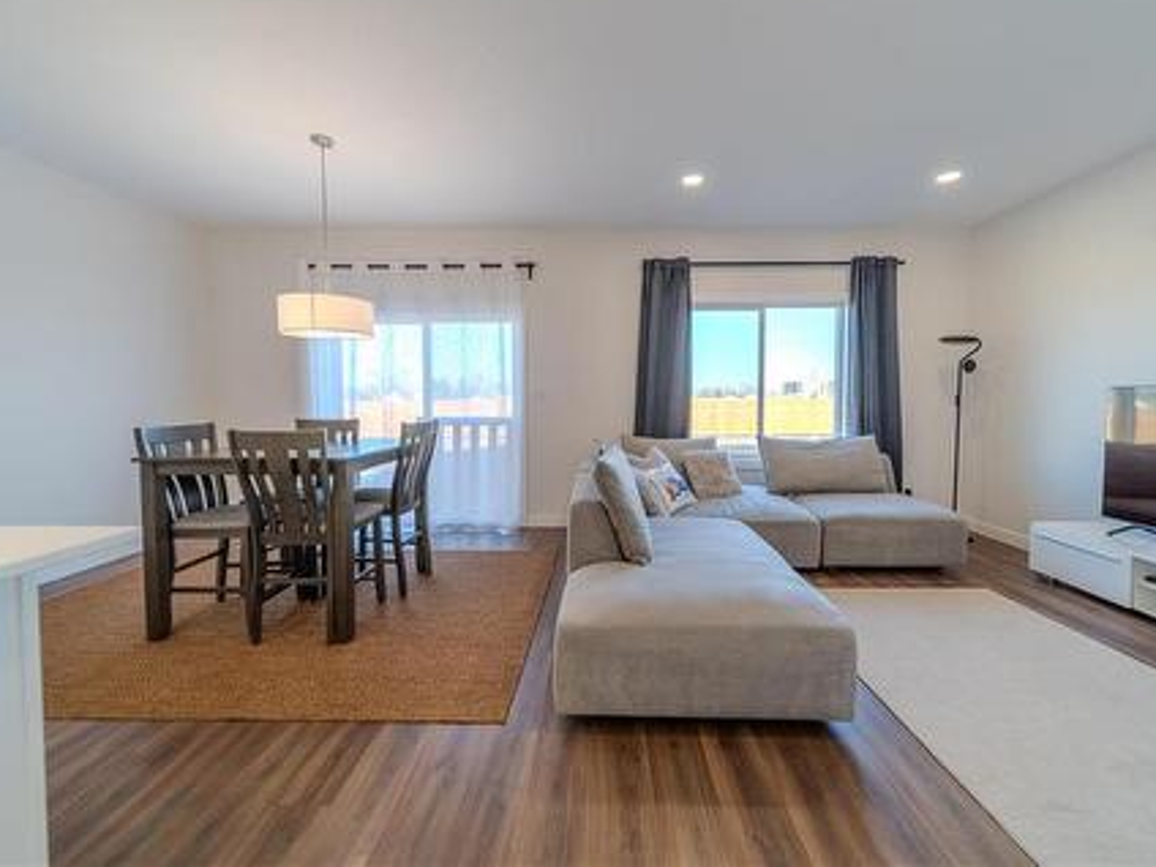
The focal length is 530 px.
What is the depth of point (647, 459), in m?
3.68
